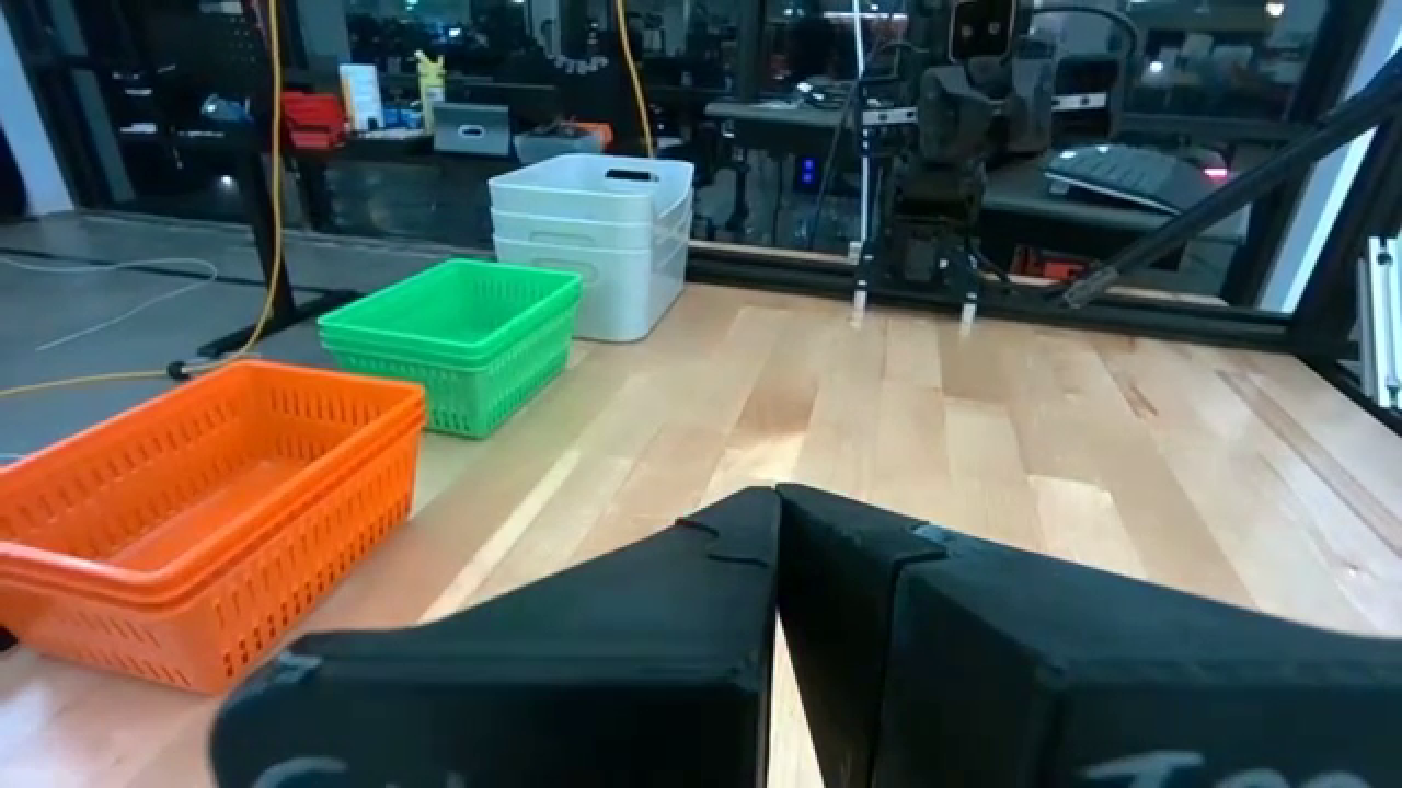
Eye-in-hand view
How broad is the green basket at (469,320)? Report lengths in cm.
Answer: Roughly 17.0 centimeters
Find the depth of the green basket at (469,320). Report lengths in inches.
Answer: Roughly 22.9 inches
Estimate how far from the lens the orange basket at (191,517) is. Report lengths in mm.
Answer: Roughly 365 millimeters
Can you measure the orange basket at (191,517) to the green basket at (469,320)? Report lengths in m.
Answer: Roughly 0.261 meters
